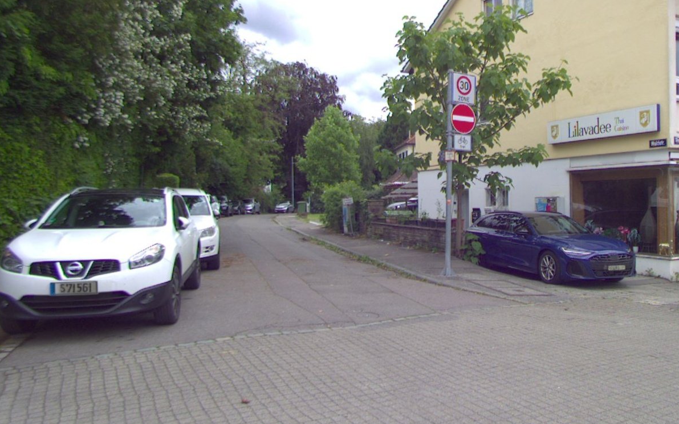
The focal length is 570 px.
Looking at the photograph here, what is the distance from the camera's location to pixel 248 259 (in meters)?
13.7

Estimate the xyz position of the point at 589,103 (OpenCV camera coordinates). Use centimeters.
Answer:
(654, -274, 1412)

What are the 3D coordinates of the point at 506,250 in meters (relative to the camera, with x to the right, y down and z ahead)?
(3.88, 0.87, 12.76)

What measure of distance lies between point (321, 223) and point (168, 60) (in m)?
14.9

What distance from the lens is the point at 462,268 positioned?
11749mm

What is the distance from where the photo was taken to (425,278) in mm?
10770

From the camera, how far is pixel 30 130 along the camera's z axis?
9.76 m

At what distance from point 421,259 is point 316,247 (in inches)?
208

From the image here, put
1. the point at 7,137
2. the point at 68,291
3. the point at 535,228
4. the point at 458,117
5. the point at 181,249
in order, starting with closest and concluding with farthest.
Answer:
1. the point at 68,291
2. the point at 181,249
3. the point at 7,137
4. the point at 458,117
5. the point at 535,228

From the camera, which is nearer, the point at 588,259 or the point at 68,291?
the point at 68,291

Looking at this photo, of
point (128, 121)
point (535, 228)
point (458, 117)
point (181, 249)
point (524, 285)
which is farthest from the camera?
point (535, 228)

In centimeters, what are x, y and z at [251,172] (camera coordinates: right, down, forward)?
(-871, -379, 5842)

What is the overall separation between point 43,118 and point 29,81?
1061mm

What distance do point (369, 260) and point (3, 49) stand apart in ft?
27.4

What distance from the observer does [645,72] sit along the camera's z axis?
12.4m

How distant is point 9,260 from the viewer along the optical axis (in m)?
6.44

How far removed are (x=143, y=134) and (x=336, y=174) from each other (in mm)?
31823

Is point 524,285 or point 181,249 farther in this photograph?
point 524,285

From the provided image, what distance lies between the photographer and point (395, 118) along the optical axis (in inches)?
563

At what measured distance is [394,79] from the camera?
12.6 m

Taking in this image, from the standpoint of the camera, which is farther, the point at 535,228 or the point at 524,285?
the point at 535,228

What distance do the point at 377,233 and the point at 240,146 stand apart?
1499 inches

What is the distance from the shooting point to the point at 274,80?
5755cm
